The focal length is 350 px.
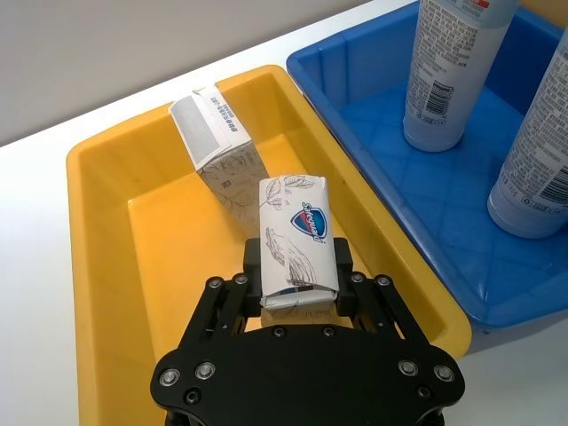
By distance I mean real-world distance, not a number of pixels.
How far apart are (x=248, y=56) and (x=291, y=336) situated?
1.184ft

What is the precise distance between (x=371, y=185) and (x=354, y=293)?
8.0cm

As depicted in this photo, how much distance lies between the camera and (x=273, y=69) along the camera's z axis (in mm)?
268

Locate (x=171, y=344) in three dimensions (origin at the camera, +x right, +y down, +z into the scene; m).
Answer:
(-0.076, 0.090, 0.238)

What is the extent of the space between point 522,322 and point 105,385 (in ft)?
0.650

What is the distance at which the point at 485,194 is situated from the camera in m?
0.258

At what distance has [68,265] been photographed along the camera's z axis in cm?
28.8

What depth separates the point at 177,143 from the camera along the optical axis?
0.284m

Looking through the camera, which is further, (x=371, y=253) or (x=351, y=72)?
(x=351, y=72)

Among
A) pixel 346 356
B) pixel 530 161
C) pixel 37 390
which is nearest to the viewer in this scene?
pixel 346 356

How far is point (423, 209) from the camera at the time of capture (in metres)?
0.259

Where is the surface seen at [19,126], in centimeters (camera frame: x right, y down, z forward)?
(-28.0, -9.2, 36.5)

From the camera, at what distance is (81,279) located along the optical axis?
0.200 meters

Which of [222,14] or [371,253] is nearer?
[371,253]

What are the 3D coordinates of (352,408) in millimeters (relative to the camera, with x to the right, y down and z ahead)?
(19, 52, 93)

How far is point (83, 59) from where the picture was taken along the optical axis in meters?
0.348

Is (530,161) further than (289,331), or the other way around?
(530,161)

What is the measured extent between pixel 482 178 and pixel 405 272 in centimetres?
14.3

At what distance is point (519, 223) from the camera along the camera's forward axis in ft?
0.731

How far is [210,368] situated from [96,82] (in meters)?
0.373

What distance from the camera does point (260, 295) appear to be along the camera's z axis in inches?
5.73

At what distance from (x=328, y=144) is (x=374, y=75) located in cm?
12.5

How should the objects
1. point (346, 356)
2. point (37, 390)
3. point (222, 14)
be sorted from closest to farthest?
point (346, 356)
point (37, 390)
point (222, 14)
